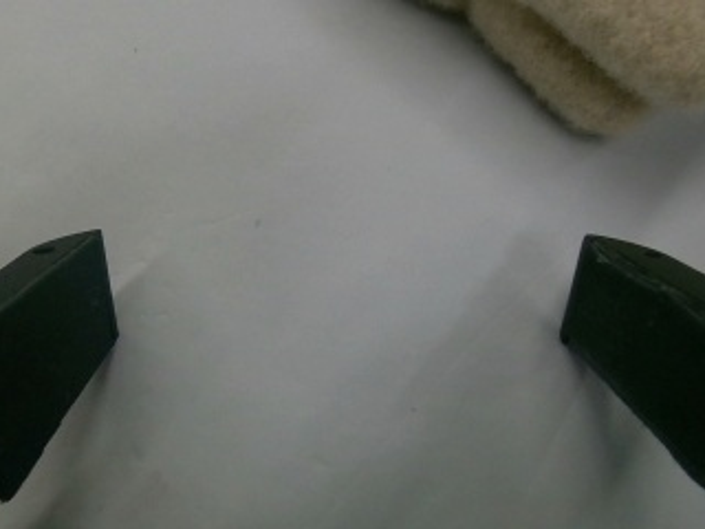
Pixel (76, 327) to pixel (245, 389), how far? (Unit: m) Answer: 0.032 m
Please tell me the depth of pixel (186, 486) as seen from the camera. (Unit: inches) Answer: 3.2 in
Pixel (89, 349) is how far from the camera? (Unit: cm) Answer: 7.4 cm
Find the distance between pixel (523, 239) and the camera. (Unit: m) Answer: 0.110 m
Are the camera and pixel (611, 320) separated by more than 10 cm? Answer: nope
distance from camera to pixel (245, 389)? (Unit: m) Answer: 0.089 m
